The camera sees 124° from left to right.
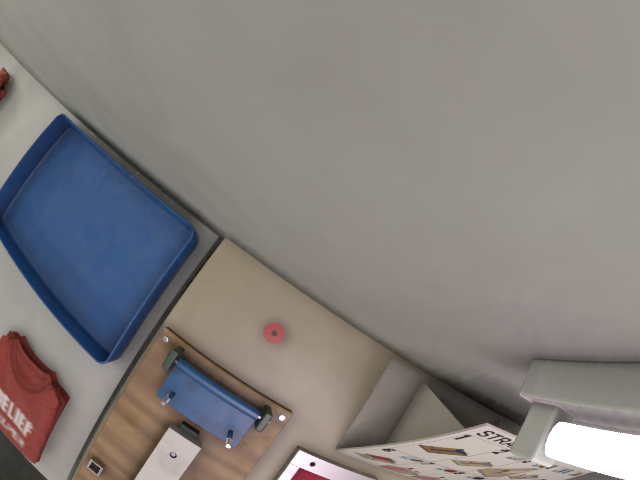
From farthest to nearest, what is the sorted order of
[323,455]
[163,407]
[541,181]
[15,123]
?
[15,123]
[323,455]
[163,407]
[541,181]

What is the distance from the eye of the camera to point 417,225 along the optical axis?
0.420 feet

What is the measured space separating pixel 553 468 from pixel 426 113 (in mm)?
547

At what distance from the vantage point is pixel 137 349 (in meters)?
0.431

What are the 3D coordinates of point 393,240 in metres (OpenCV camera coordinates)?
(0.039, 0.000, 0.154)

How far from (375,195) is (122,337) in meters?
0.457

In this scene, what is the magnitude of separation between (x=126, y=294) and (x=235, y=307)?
214 mm

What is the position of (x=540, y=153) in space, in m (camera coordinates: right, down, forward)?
(0.059, -0.023, 0.061)

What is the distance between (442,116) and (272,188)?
0.440ft

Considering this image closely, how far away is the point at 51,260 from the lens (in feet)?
1.365

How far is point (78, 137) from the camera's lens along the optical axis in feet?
1.573

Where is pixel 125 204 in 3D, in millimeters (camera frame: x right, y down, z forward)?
(-372, -68, 479)

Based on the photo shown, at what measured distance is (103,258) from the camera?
1.468ft

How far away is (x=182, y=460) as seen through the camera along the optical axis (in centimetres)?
31.9

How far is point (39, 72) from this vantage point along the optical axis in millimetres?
378

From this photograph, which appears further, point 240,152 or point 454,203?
point 240,152

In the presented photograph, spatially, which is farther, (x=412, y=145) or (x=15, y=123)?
(x=15, y=123)

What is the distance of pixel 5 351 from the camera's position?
315 mm

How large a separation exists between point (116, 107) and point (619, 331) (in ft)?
1.436

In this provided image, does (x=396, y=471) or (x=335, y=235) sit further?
(x=396, y=471)

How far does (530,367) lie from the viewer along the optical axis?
16.0 centimetres

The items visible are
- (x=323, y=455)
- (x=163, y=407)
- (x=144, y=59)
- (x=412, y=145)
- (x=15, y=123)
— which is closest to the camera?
(x=412, y=145)

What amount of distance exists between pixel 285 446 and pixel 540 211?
19.54 inches
